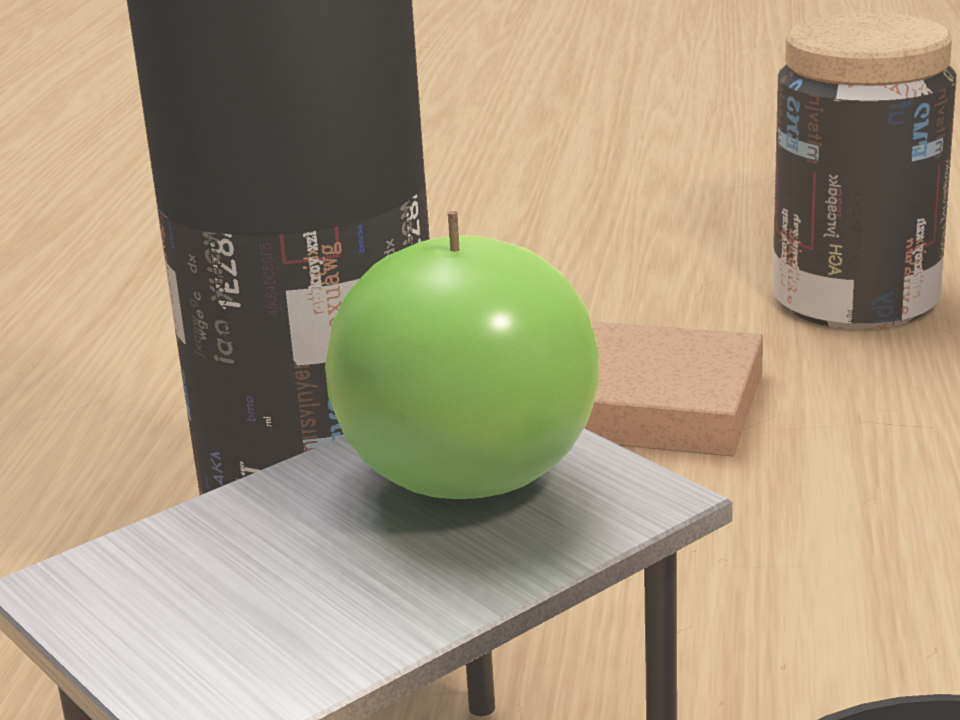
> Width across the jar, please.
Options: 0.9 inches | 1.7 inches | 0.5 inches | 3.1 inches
3.1 inches
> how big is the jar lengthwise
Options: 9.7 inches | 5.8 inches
5.8 inches
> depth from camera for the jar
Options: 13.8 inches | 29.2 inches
29.2 inches
